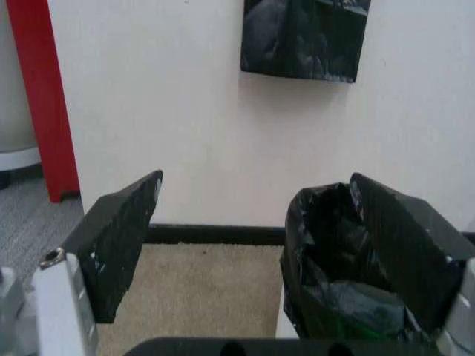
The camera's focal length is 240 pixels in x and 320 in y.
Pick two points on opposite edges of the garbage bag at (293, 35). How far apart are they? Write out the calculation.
Actual size: about 27.4 cm
Opposite edges: (243, 32), (362, 41)
Apparent size = sqrt((362 - 243)^2 + (41 - 32)^2) = 119 px
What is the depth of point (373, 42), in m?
0.576
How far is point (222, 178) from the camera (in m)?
0.675
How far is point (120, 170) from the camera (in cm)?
63.1
